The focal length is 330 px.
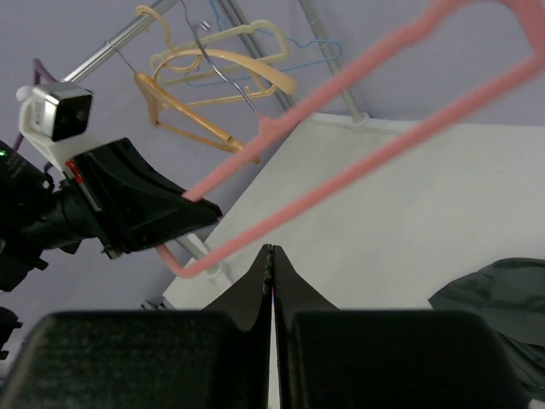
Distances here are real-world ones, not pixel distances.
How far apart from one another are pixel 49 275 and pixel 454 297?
82.1 cm

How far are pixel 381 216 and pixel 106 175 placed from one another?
0.549 meters

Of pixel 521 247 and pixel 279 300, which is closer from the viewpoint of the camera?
pixel 279 300

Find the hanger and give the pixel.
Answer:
(358, 175)

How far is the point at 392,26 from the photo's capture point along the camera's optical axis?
2.142 feet

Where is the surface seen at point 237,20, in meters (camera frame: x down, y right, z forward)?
(-0.496, -0.102, 0.873)

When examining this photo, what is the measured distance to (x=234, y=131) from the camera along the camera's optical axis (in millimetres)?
982

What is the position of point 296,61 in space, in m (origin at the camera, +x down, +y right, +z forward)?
(-0.398, 0.057, 0.903)

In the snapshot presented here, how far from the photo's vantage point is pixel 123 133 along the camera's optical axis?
0.779 metres

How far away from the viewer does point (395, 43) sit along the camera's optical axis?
0.194 metres

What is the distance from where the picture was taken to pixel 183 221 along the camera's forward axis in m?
0.296

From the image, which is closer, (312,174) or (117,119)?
(117,119)

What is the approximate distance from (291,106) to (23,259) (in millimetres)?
883

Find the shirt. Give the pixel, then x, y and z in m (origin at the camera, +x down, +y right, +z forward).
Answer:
[503,299], at (0.123, 0.306, 0.443)

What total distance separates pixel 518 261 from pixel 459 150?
302 mm

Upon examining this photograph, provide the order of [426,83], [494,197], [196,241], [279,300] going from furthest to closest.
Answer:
1. [196,241]
2. [426,83]
3. [494,197]
4. [279,300]

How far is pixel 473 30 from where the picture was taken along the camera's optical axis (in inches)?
22.34

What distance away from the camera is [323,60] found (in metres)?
0.747

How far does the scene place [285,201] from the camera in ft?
2.872
